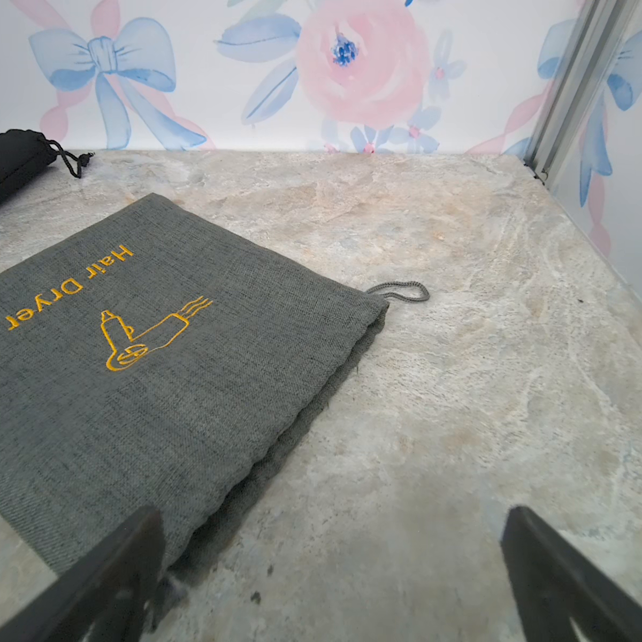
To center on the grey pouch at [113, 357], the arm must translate left.
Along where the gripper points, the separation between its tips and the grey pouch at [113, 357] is 13.1 cm.
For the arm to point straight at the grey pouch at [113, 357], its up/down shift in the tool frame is 3.3 cm down.
